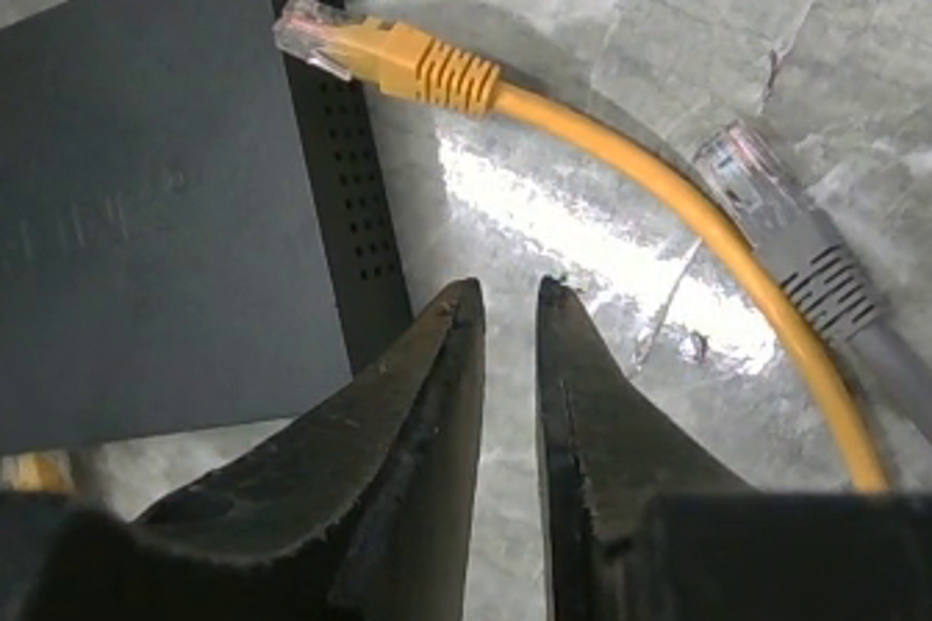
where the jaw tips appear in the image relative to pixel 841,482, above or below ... Above
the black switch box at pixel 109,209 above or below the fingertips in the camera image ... Above
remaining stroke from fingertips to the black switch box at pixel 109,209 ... 0.066 metres
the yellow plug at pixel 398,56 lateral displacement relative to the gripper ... Left by 0.023 metres
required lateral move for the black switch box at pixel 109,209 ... Left
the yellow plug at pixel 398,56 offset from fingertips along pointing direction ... 0.066 metres
